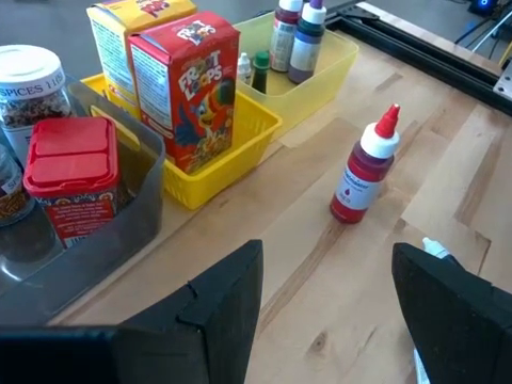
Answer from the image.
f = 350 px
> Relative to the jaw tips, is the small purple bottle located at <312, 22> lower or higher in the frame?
In the frame, the small purple bottle located at <312, 22> appears higher than the jaw tips.
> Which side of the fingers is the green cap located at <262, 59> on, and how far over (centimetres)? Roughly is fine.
Roughly 5 centimetres left for the green cap located at <262, 59>.
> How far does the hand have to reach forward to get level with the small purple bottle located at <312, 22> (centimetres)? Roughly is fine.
The small purple bottle located at <312, 22>: 35 centimetres.
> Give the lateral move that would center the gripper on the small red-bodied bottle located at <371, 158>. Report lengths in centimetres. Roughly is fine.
5 centimetres right, more or less.
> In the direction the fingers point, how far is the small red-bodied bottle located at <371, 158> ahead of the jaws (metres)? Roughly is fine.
0.16 metres or so.
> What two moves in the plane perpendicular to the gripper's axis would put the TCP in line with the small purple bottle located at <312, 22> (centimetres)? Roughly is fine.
In gripper coordinates, pointing the fingers straight at the small purple bottle located at <312, 22> calls for a shift of 1 centimetre right and 11 centimetres up.
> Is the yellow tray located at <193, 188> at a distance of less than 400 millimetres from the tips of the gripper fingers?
Yes
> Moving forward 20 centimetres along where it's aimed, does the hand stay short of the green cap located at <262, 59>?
Yes
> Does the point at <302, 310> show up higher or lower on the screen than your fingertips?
In the picture, the point at <302, 310> appears lower than the fingertips.
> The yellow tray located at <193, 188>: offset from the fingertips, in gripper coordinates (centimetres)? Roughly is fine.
The hand-frame displacement from the fingertips to the yellow tray located at <193, 188> is 9 centimetres left, 3 centimetres down and 15 centimetres forward.
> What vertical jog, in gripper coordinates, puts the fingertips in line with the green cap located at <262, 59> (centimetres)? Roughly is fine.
For the arm to point straight at the green cap located at <262, 59>, its up/down shift in the end effector's frame is 7 centimetres up.
